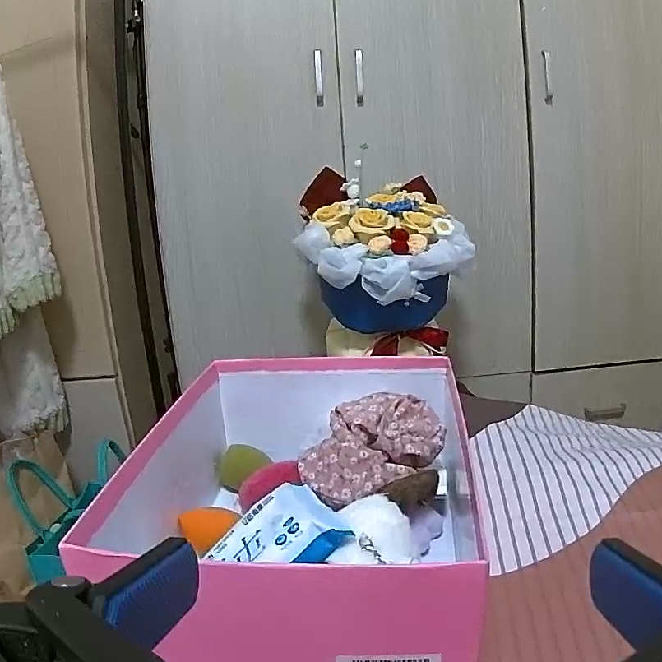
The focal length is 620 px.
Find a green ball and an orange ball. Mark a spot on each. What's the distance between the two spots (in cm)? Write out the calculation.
Green ball: at (239, 463), depth ~ 50.8 cm
Orange ball: at (205, 525), depth ~ 41.2 cm
Gap across the image ~ 3.4 cm
Depth gap = 50.8 - 41.2 = 9.6 cm
Total distance = sqrt(gap across the image**2 + depth gap**2) = sqrt(3.4**2 + 9.6**2) = 10.2 cm
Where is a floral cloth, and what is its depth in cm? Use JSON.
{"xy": [373, 445], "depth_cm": 43.8}
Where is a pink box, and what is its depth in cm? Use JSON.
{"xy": [291, 626], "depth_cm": 26.3}
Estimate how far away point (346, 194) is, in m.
0.923
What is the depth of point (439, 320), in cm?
117.2
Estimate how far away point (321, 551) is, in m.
0.338
